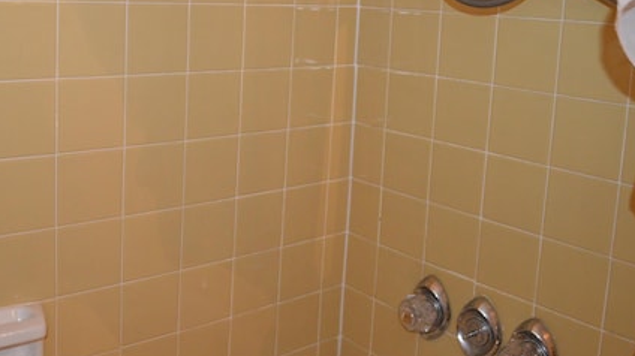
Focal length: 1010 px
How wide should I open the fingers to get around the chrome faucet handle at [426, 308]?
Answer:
approximately 7 cm
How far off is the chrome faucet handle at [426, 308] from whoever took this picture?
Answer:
approximately 150 cm
